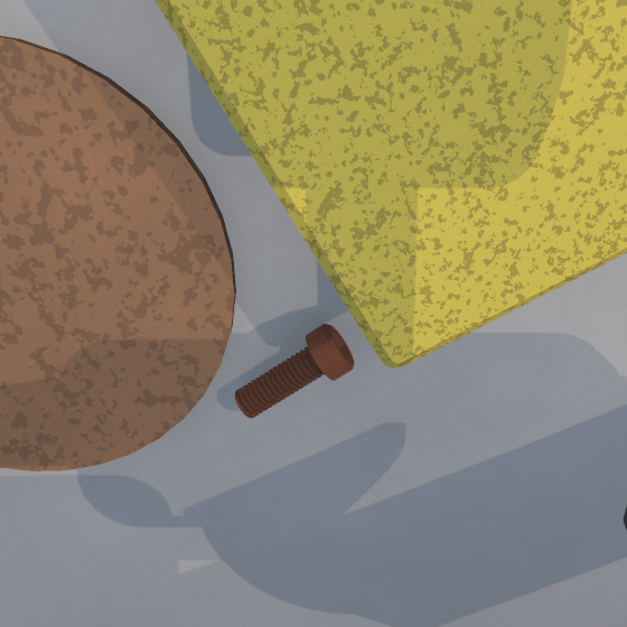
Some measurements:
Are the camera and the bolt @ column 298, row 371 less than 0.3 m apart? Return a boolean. True
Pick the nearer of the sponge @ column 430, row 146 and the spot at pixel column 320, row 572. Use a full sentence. The sponge @ column 430, row 146 and the spot at pixel column 320, row 572 differ in depth, and the closer of them is the sponge @ column 430, row 146.
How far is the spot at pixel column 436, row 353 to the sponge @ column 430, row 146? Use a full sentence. The estimated distance from the sponge @ column 430, row 146 to the spot at pixel column 436, row 353 is 0.07 m.
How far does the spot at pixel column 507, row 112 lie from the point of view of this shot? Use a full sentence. Along the camera's viewing axis, the spot at pixel column 507, row 112 is 0.09 m out.
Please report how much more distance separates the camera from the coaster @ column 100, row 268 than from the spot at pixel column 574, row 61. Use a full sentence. Along the optical axis, the coaster @ column 100, row 268 is offset behind the spot at pixel column 574, row 61 by 0.05 m.
